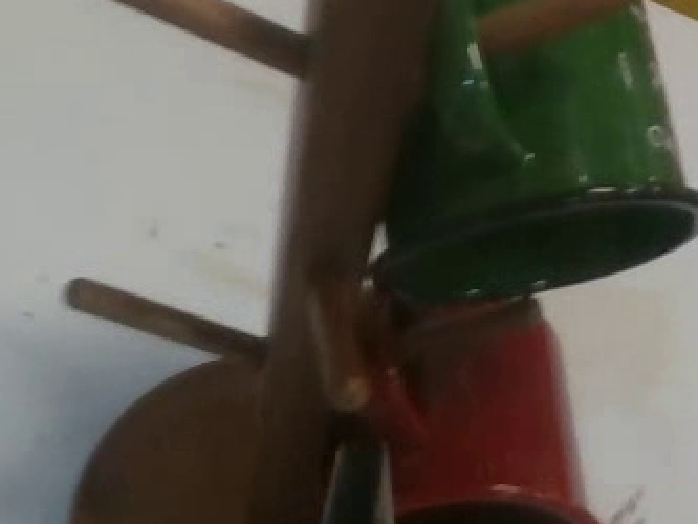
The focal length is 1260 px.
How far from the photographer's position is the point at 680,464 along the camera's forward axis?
545mm

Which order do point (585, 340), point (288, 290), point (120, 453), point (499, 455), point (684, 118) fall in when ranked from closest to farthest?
point (288, 290), point (499, 455), point (120, 453), point (585, 340), point (684, 118)

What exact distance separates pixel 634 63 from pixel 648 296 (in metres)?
0.30

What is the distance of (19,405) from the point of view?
0.53 m

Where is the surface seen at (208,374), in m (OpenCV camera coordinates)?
(-0.057, 0.046, 0.526)

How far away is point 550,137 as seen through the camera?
29.9cm

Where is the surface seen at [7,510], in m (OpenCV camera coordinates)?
(-0.129, 0.095, 0.498)

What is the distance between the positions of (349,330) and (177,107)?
0.34 meters

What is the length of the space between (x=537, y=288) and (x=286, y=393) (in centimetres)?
8.4

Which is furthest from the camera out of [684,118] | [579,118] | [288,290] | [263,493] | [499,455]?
[684,118]

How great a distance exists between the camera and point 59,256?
1.870 ft

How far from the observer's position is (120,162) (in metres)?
0.60

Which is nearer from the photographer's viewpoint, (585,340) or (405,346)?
(405,346)

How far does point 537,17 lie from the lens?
278 mm

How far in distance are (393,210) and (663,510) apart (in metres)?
0.27

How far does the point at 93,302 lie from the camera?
1.175ft

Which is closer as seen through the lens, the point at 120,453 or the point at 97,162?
the point at 120,453

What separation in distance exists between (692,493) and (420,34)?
33.4cm

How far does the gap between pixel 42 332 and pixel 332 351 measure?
0.912 feet

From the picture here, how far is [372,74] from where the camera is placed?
0.28 m

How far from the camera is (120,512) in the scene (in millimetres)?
487

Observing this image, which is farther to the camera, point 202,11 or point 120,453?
point 120,453

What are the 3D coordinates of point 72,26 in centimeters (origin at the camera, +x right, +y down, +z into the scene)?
(-13.9, -11.9, 65.2)
